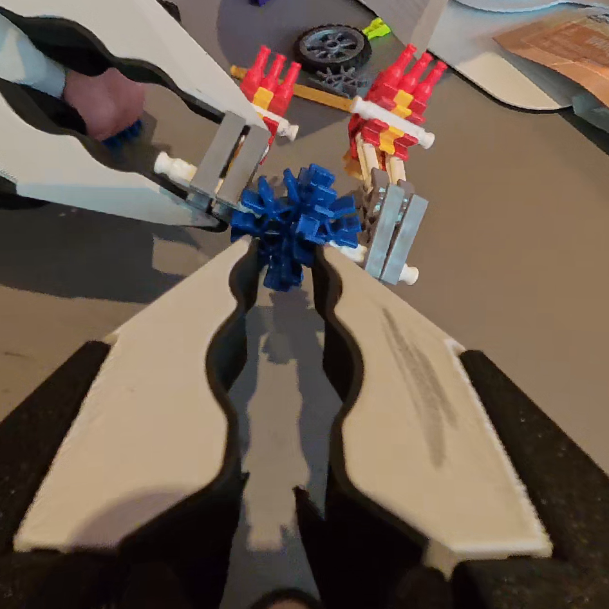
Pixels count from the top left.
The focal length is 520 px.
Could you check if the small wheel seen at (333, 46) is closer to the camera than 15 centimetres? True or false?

false

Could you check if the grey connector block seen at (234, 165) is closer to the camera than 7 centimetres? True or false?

false

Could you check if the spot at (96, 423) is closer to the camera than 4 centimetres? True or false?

false

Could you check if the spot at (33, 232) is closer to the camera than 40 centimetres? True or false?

true

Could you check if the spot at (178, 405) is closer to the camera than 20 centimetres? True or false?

true

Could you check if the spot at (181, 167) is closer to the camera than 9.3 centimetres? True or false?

false

